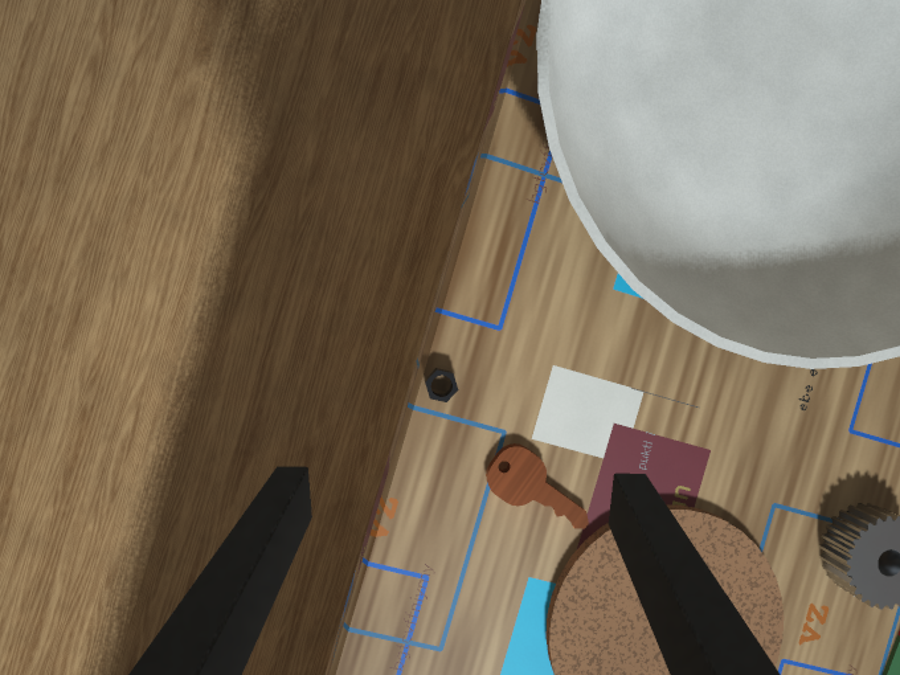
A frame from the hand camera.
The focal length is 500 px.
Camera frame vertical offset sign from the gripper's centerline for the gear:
down
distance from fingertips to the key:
0.086 m
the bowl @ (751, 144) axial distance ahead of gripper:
0.106 m
